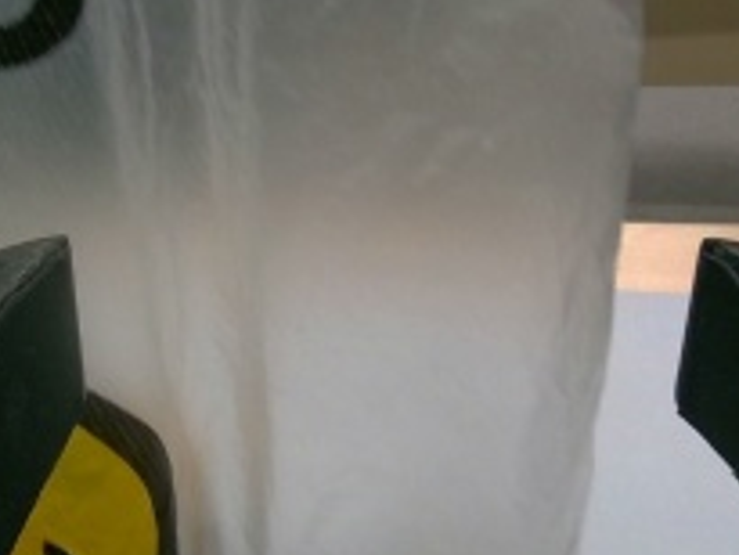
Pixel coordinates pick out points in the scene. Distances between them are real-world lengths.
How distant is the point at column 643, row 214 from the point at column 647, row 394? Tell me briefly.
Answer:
My estimate is 1.52m.
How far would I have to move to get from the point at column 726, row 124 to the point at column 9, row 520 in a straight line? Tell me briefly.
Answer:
I'd say 2.23m.
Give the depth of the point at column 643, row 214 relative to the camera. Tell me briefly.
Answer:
Its depth is about 1.76m.
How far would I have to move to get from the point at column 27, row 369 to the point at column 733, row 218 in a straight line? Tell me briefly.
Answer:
I'd say 1.82m.
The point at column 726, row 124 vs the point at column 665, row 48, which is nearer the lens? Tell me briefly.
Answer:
That's the point at column 665, row 48.
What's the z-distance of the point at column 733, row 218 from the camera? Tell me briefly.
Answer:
Roughly 1.71m.
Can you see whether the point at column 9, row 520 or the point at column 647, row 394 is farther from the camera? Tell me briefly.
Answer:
The point at column 647, row 394 is deeper.
